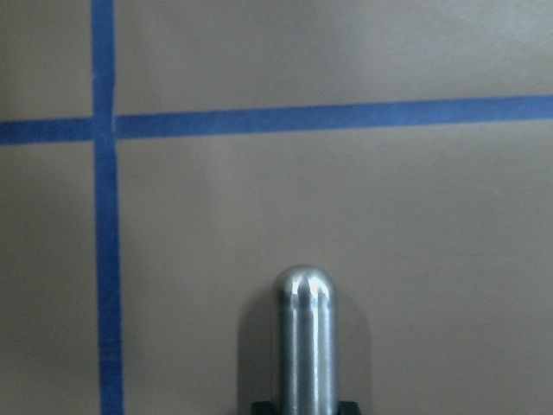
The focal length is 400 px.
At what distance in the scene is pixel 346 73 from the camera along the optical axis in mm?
175

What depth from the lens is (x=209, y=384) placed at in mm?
170

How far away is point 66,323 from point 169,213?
0.07 metres

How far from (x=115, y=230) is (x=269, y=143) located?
76 mm

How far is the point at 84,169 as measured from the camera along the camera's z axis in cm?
17.4

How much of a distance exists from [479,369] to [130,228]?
161mm

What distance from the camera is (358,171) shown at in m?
0.17

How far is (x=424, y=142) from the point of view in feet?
0.57

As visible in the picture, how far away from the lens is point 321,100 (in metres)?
0.17

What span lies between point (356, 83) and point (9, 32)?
155 millimetres

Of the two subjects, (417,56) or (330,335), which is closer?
(330,335)

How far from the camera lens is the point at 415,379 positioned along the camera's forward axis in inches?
6.71

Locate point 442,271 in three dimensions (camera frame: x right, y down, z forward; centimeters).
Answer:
(7.1, 2.6, 17.2)

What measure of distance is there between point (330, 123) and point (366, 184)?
0.03 meters

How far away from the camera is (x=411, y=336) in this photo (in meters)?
0.17

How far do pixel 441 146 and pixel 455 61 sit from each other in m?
0.04

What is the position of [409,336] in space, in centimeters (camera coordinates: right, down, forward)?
(5.7, 5.4, 17.1)

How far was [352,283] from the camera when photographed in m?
0.17

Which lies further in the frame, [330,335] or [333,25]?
[333,25]

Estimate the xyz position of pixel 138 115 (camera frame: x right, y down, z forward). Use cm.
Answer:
(-6.0, -4.1, 17.5)
